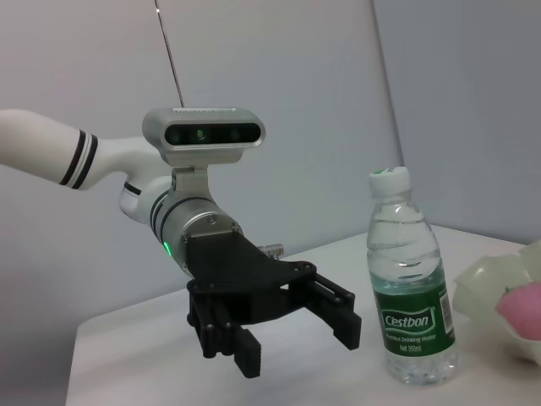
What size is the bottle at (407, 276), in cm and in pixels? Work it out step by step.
Actual size ≈ 17.7 cm
Edge pixels: (388, 169), (427, 384)
Size in pixels = √((427 - 388)² + (384 - 169)²) = 219 px
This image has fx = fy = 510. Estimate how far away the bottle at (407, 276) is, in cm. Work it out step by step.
Depth = focal length · actual size / size in pixels = 510 · 17.7 / 219 = 41.2 cm
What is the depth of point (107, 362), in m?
0.617
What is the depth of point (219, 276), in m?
0.349
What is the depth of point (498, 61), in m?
0.668
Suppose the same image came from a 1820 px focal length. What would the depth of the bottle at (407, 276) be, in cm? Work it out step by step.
Depth = focal length · actual size / size in pixels = 1820 · 17.7 / 219 = 147.1 cm
